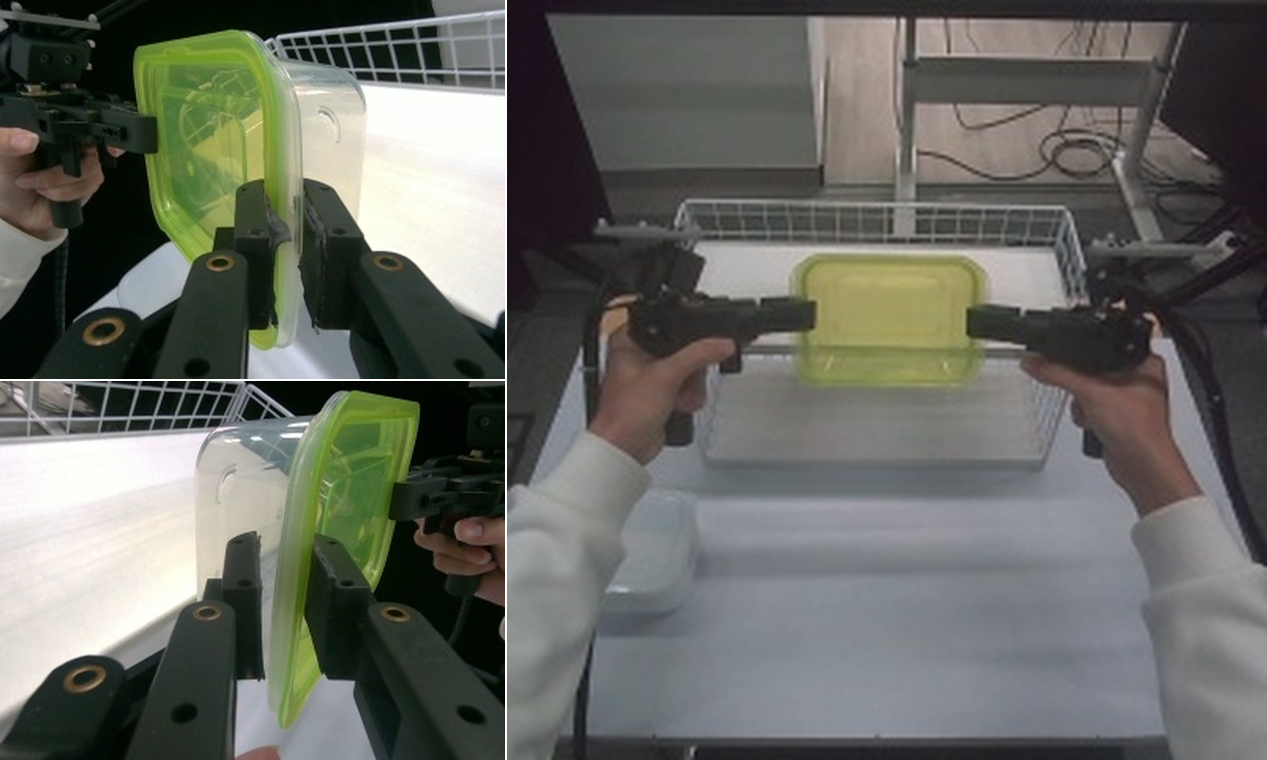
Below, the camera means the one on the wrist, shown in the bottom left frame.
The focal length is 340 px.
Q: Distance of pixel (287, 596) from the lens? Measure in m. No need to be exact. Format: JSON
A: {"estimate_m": 0.10}
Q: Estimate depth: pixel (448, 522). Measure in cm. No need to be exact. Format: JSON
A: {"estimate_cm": 26}
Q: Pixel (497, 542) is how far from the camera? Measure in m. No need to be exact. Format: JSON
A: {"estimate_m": 0.23}
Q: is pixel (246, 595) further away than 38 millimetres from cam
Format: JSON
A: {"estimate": true}
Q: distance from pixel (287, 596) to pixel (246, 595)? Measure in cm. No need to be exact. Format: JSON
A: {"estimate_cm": 2}
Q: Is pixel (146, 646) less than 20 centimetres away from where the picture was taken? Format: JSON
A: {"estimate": false}
